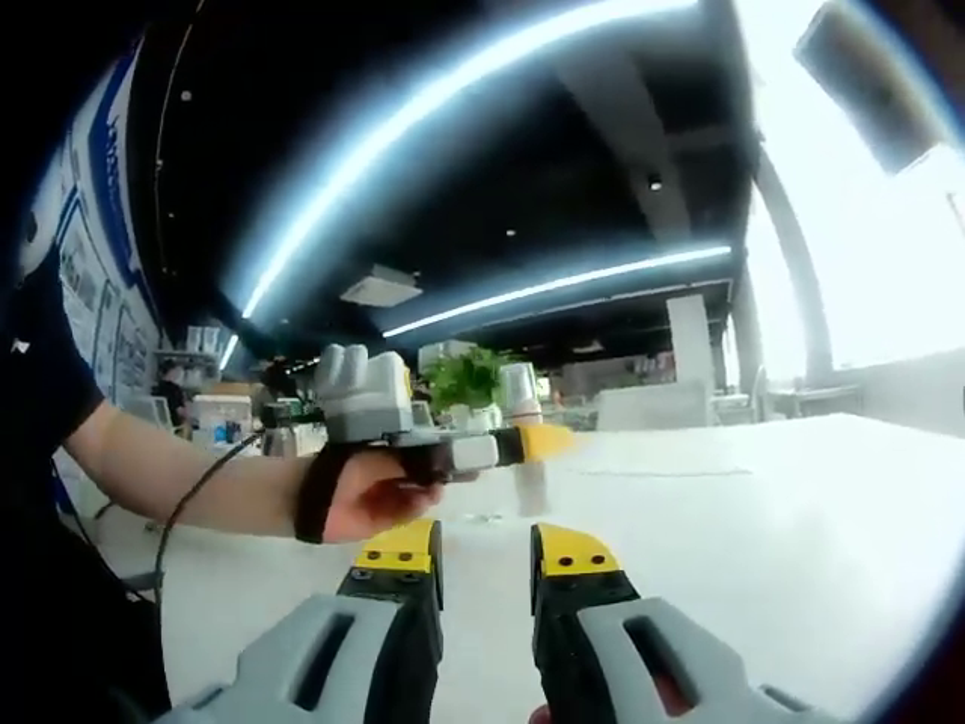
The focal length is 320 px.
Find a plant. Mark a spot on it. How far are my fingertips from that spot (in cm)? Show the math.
Where the fingertips would meet: pixel (522, 503), depth ~ 12.8 cm
Plant: pixel (468, 377), depth ~ 96.6 cm
Ahead = object depth - fingertip depth = 96.6 - 12.8 = 83.8 cm
Right of the fingertips ~ -9.5 cm
Down from the fingertips ~ -3.8 cm
Total distance = sqrt(ahead**2 + right**2 + down**2) = sqrt(83.8**2 + (-9.5)**2 + (-3.8)**2) = 84.4 cm
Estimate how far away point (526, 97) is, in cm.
158.0
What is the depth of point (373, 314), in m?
4.594
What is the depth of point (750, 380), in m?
3.355
